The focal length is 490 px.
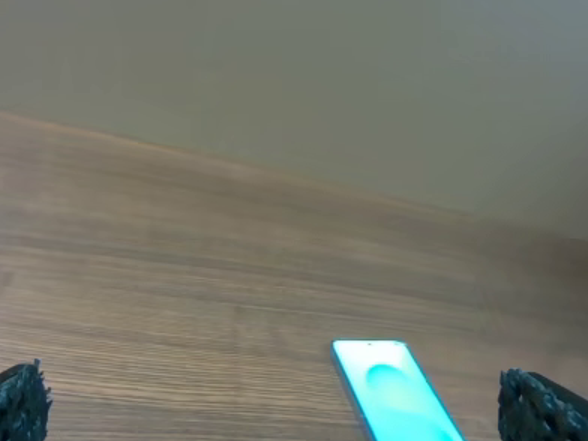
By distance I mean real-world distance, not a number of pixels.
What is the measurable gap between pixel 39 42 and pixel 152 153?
0.166 metres

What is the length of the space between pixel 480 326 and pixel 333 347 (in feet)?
0.608

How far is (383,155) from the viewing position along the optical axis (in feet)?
2.164

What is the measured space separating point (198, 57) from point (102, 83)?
0.113 m

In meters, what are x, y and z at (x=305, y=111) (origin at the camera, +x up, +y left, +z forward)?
(0.136, -0.014, 0.608)

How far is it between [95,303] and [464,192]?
54.6cm

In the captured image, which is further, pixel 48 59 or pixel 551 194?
pixel 551 194

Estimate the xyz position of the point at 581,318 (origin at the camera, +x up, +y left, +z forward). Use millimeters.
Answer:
(-114, -333, 567)

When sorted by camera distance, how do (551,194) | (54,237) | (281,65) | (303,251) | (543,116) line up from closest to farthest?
(54,237) → (303,251) → (281,65) → (543,116) → (551,194)

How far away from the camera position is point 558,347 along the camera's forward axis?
496 mm

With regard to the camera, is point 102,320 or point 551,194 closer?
point 102,320

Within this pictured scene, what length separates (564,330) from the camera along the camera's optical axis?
0.530 meters

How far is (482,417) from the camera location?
0.371 metres

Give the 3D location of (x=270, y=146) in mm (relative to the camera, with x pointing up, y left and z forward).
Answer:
(95, 30, 625)

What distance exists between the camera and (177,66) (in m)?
0.554

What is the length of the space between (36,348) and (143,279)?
10.2 cm

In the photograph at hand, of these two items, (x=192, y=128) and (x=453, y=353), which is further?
(x=192, y=128)

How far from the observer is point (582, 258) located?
0.732m

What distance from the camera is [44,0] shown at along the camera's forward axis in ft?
1.627

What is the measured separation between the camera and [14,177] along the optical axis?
0.446m

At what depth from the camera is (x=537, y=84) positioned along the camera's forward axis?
2.115 ft

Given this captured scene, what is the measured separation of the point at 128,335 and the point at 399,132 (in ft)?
1.475

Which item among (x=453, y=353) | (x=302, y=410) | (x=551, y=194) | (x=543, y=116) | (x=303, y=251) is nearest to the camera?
(x=302, y=410)
